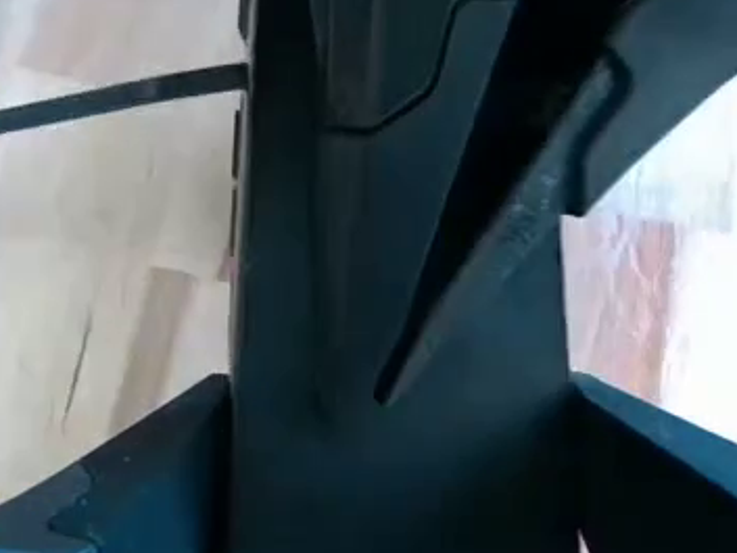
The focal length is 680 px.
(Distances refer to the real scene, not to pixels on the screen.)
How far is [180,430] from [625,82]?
2.62 inches

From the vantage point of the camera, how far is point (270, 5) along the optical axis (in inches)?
4.03

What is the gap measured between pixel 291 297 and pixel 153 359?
0.070 meters

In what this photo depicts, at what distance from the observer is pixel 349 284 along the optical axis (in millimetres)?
85

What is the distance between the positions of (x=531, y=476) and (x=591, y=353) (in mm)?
72

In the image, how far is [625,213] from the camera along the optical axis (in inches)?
6.60

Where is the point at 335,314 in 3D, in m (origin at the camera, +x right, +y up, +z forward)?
(-0.004, -0.005, 0.087)

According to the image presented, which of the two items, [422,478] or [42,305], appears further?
[42,305]

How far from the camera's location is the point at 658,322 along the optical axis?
0.161 m

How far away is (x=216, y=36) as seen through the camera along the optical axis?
17.3 centimetres

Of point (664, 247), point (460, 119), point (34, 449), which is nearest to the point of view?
point (460, 119)

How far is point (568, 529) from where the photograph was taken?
0.091 meters

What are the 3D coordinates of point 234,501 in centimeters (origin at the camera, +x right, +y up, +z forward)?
(-1.7, -2.9, 8.6)

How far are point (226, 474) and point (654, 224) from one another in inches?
4.92

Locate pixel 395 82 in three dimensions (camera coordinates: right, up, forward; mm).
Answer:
(3, 21, 76)

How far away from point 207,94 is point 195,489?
11.8 centimetres

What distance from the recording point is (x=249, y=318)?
3.62 inches

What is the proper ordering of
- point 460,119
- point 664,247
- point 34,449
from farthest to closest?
1. point 664,247
2. point 34,449
3. point 460,119

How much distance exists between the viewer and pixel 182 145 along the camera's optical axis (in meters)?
0.165

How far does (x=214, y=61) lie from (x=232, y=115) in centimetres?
1.6

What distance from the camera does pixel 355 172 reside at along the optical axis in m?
0.080

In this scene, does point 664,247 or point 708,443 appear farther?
point 664,247
